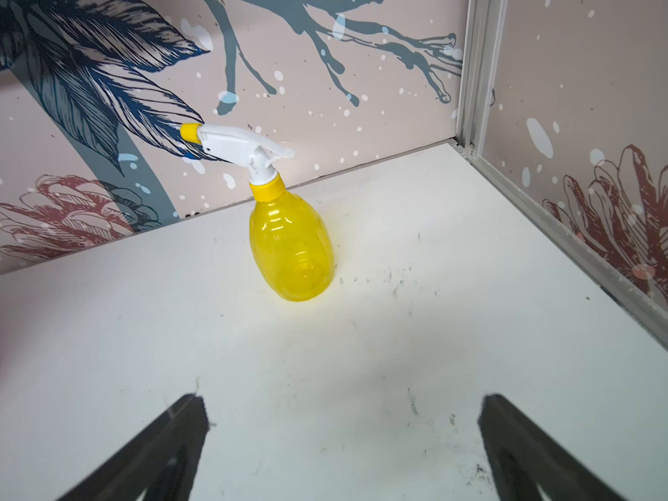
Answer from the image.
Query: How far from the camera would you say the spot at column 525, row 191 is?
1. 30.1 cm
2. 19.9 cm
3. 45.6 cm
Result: 3
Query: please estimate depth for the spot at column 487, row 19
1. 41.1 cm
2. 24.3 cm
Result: 1
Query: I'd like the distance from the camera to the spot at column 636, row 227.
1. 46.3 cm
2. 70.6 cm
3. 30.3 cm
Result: 3
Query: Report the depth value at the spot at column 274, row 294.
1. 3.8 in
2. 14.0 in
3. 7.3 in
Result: 2
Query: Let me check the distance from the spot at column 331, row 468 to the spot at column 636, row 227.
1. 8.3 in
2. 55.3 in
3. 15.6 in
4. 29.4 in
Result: 3
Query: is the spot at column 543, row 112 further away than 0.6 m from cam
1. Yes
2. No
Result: 2
